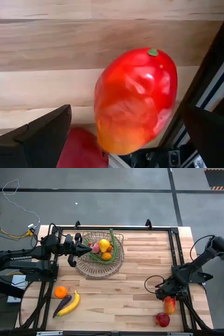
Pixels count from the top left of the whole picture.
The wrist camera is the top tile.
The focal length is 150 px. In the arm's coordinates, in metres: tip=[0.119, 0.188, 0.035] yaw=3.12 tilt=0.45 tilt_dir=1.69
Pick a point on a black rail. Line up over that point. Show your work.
Black rail: pixel (221, 86)
Where the gripper would land: (129, 109)
Error right in the image ≈ 0.095 m
Error up in the image ≈ -0.015 m (measured parallel to the ground, though from here the point appears above the landing spot)
Image right, in the arm's axes = (cos(yaw), sin(yaw)) = (cos(3.12), sin(3.12)) = (-1.000, 0.022)
Image up, in the arm's axes = (-sin(yaw), cos(yaw)) = (-0.022, -1.000)
Move = error right * image right + error up * image up = 0.095 * (-1.000, 0.022) + (-0.015) * (-0.022, -1.000) = (-0.095, 0.017) m
New position = tip + move = (0.119, 0.188) + (-0.095, 0.017) = (0.024, 0.205) m
Distance to move = sqrt((-0.095)^2 + 0.017^2) = 0.097 m
Lined up to begin with (within 0.02 m)? 0.097 >= 0.02, so no
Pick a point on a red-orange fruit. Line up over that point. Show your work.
Red-orange fruit: pixel (135, 97)
Where the gripper would land: (129, 109)
Error right in the image ≈ 0.003 m
Error up in the image ≈ 0.013 m
Image right, in the arm's axes = (cos(yaw), sin(yaw)) = (cos(3.12), sin(3.12)) = (-1.000, 0.022)
Image up, in the arm's axes = (-sin(yaw), cos(yaw)) = (-0.022, -1.000)
Move = error right * image right + error up * image up = 0.003 * (-1.000, 0.022) + 0.013 * (-0.022, -1.000) = (-0.003, -0.013) m
New position = tip + move = (0.119, 0.188) + (-0.003, -0.013) = (0.116, 0.175) m
Distance to move = sqrt((-0.003)^2 + (-0.013)^2) = 0.013 m
Lined up to begin with (within 0.02 m)? 0.013 < 0.02, so yes
